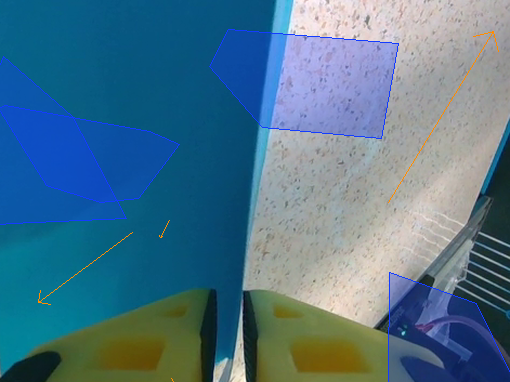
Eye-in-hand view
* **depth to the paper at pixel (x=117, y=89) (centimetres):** 10.0
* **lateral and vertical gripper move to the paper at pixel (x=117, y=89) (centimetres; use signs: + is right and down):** [-2.7, -4.1]
